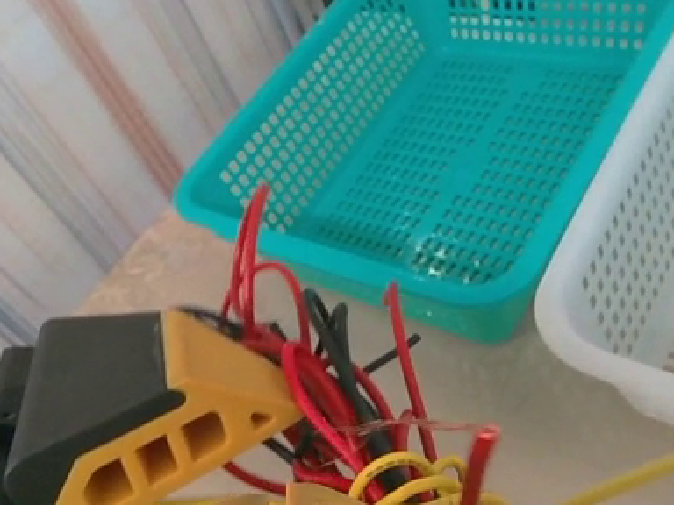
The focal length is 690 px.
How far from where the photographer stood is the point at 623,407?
0.402m

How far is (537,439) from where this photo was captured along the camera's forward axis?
40.4 centimetres

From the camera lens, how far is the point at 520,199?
20.46 inches

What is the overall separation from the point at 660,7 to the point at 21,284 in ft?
1.907

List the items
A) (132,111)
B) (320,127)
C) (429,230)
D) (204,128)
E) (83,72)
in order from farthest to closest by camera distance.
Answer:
(204,128) > (132,111) > (83,72) > (320,127) > (429,230)

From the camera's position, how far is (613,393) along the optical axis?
0.408 meters

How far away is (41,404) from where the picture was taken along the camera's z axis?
14.1 cm

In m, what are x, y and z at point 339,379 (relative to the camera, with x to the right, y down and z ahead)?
(0.000, 0.032, 0.174)

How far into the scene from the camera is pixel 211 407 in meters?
0.148

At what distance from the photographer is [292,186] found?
0.560 meters

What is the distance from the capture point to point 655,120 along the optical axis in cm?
39.7

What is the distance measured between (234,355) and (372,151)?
0.455 m

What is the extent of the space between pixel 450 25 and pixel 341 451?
0.559 m

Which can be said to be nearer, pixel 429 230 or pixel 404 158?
pixel 429 230

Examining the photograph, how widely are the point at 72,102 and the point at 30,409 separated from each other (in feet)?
1.782

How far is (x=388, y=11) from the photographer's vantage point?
61.8 cm

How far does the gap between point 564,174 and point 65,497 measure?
46.1 centimetres

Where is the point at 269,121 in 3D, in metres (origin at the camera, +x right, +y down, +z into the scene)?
(-0.053, -0.101, 0.535)

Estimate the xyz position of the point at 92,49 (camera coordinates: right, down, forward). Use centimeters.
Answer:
(-22.6, -18.7, 62.4)

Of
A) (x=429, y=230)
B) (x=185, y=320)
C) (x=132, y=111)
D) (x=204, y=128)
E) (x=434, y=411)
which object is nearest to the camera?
(x=185, y=320)

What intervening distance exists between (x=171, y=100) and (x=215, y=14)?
103 millimetres

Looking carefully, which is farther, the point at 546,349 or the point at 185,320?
the point at 546,349
